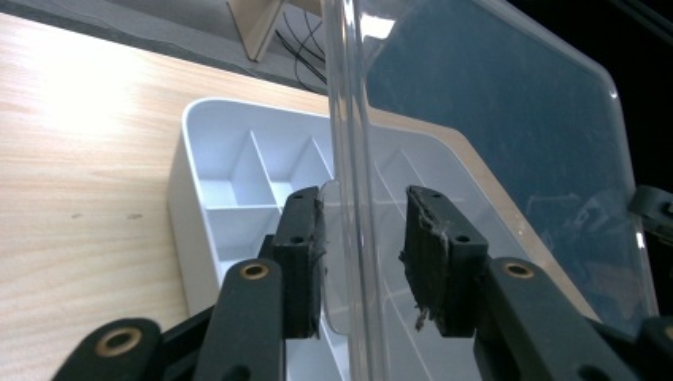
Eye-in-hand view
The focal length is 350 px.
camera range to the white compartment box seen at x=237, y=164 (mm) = 284
